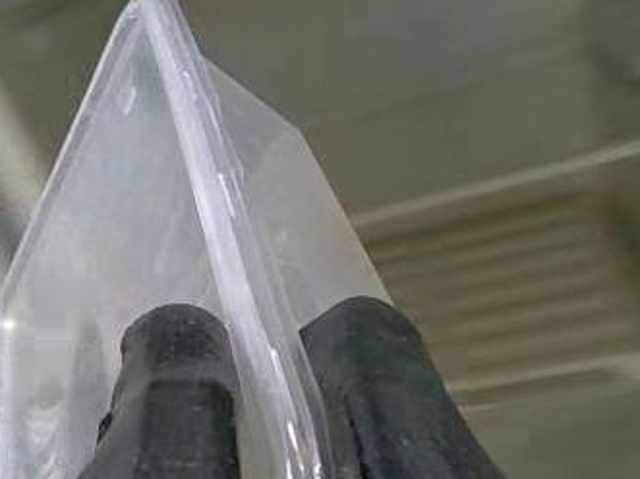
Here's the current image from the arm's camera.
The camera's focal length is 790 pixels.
measured depth of the surface at (331, 427) - 7.5cm
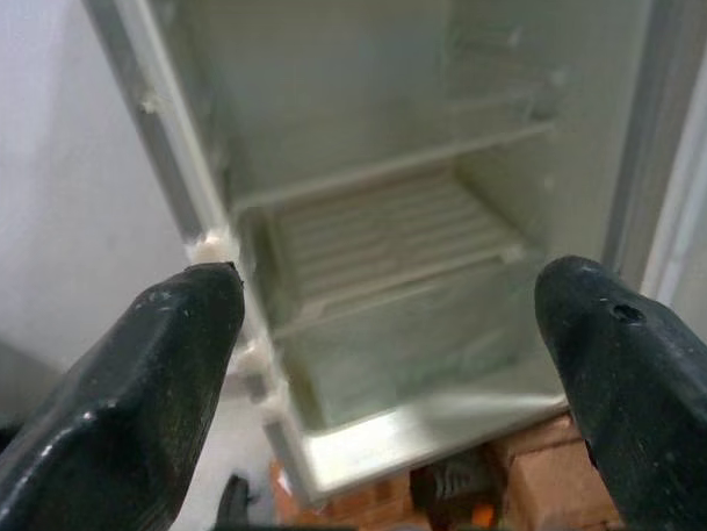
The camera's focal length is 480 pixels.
measured depth of the surface at (471, 503) - 81.6cm
